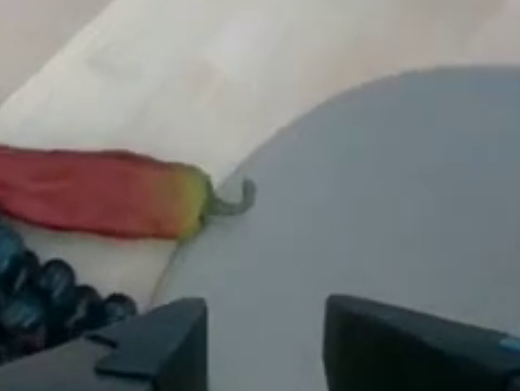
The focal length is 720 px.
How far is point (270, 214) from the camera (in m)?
0.343
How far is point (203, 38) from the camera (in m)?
0.349
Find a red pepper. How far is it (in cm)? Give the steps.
Pixel: (114, 194)
Edges: (77, 230), (86, 151)
Apparent size = √((86 - 77)² + (230 - 151)²) = 80 px
Physical size ≈ 3.4 cm
Distance from the camera = focal length × physical size / apparent size = 720 × 3.4 / 80 = 30.6 cm
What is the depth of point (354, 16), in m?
0.365
